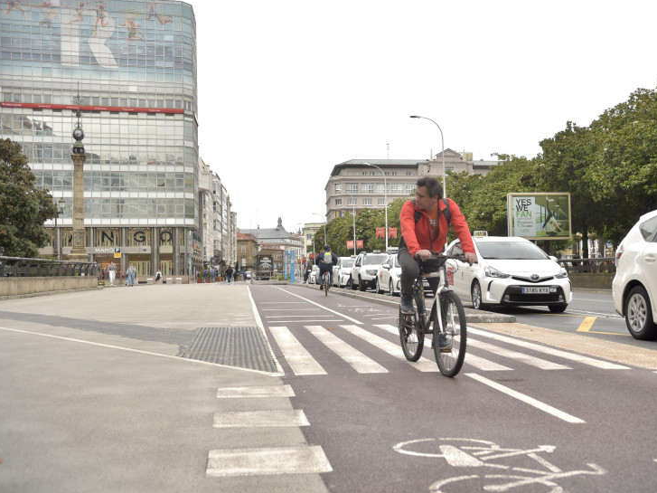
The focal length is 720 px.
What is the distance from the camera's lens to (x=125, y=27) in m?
77.4

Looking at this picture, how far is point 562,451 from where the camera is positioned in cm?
394

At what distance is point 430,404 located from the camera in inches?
211

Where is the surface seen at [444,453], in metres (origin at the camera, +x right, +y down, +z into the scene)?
(0.64, 1.15, 3.96)

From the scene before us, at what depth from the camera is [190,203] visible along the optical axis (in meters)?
77.1

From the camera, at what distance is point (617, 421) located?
15.2 feet

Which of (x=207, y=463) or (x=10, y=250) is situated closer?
(x=207, y=463)

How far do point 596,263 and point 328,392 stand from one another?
30.5 m

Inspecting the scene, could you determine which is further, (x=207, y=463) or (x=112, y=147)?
(x=112, y=147)

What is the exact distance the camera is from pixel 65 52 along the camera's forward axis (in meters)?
76.5

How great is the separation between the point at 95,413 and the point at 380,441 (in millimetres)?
2168

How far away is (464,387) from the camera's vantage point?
19.9ft

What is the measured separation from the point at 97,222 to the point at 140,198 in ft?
16.7

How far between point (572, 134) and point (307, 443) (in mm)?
39354

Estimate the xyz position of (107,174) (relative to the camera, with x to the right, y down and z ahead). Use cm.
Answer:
(-2321, -761, 7609)

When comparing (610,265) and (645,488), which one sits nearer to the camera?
(645,488)

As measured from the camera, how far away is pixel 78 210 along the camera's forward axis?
49.2 meters

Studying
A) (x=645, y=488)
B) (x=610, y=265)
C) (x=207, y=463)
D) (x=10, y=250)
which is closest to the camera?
(x=645, y=488)

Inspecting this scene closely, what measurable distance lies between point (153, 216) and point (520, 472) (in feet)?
247

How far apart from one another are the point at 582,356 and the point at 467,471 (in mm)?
4638

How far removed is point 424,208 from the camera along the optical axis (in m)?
7.09

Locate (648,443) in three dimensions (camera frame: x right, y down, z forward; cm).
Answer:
(183, 113, 406)

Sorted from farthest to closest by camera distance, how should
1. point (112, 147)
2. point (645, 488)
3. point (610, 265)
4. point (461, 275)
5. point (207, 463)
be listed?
point (112, 147), point (610, 265), point (461, 275), point (207, 463), point (645, 488)
